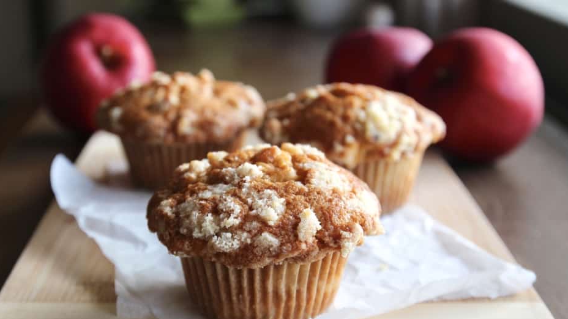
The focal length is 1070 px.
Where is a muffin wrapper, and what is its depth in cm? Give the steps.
Location: (264, 290)
Endpoints: (190, 294), (339, 286)
Size in the image = √((339 − 190)² + (294 − 286)²) = 149 px
Actual size ≈ 5.5 cm
Distance = focal length × actual size / size in the image = 1070 × 5.5 / 149 = 39.5 cm
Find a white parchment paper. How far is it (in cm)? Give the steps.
Location: (358, 294)
Endpoints: (62, 208), (528, 286)
Size in the image = √((528 − 62)² + (286 − 208)²) = 472 px
Actual size ≈ 19.3 cm
Distance = focal length × actual size / size in the image = 1070 × 19.3 / 472 = 43.8 cm
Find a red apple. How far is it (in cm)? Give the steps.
Location: (480, 93)
Endpoints: (443, 38), (516, 144)
Size in the image = √((516 − 443)² + (144 − 38)²) = 129 px
Actual size ≈ 6.6 cm
Distance = focal length × actual size / size in the image = 1070 × 6.6 / 129 = 54.7 cm
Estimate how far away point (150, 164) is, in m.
0.522
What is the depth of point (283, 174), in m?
0.401
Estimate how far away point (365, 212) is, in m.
0.394
